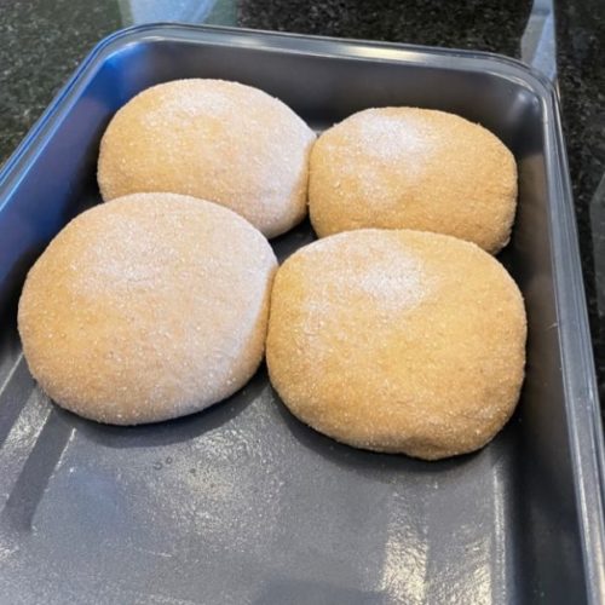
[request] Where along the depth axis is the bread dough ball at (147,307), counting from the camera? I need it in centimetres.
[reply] 42.9 centimeters
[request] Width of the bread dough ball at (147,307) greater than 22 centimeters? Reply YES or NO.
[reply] NO
